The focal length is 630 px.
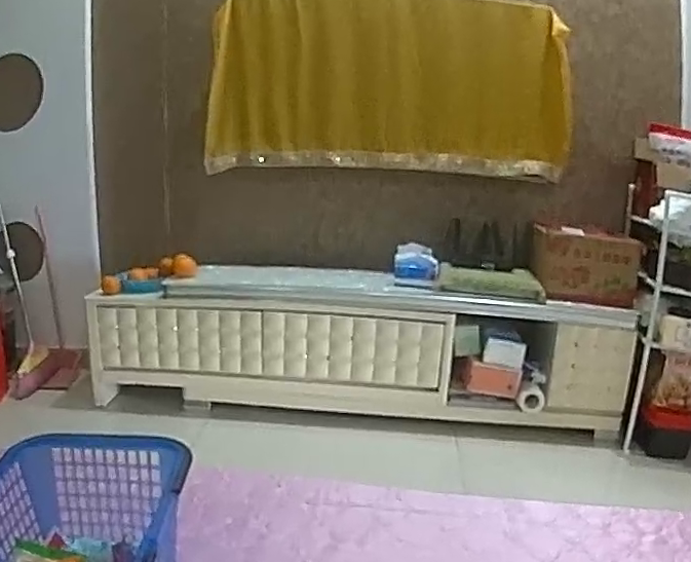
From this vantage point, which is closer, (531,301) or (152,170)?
(531,301)

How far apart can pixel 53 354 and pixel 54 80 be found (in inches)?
40.34

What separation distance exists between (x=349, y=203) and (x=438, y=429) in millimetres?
779

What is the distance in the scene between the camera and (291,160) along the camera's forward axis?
6.501 ft

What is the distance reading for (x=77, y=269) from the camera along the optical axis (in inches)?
84.65

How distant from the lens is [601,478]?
5.169 feet

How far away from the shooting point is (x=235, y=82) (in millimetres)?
1943

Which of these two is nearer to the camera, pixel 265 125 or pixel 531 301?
pixel 531 301

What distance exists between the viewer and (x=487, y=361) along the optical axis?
5.895 ft

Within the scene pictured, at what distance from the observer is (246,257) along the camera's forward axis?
213.7cm

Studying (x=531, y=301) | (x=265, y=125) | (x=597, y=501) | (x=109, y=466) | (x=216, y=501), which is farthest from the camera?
(x=265, y=125)

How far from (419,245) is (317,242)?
1.097 ft

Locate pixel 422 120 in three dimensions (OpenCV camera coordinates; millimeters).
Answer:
(245, -509, 1928)

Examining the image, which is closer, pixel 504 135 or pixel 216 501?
pixel 216 501

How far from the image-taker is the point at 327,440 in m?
1.719

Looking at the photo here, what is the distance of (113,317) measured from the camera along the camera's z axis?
184.0cm

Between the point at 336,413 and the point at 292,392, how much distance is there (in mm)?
162

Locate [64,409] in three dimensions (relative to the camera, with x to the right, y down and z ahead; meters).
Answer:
(-0.908, 0.388, 1.860)

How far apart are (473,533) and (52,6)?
2.193m

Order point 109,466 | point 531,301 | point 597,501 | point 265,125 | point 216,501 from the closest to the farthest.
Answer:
point 109,466, point 216,501, point 597,501, point 531,301, point 265,125

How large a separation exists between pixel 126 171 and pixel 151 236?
0.256 meters

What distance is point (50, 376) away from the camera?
2.102m

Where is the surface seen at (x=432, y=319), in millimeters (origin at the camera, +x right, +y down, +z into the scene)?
(246, 102, 1770)
